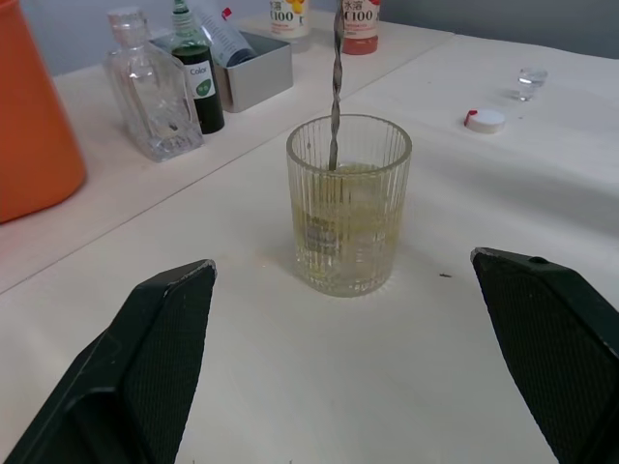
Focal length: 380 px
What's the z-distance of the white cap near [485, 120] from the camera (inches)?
~15.4 inches

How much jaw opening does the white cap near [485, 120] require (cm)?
~4.0 centimeters

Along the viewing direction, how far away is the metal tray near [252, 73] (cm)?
~44.4 centimeters

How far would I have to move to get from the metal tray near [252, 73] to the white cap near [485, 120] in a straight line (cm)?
~26.4 centimeters

